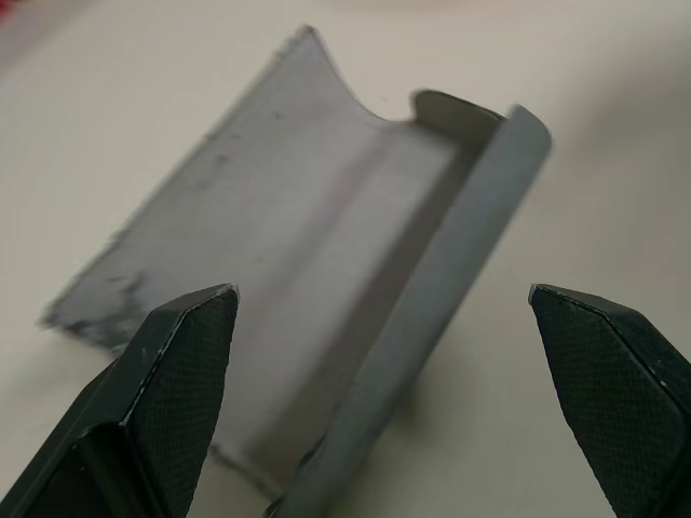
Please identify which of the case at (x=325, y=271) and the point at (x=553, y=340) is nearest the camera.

That would be the point at (x=553, y=340).

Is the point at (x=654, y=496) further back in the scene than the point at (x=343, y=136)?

no

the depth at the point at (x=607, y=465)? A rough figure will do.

The camera is 7 cm from the point at (x=607, y=465).

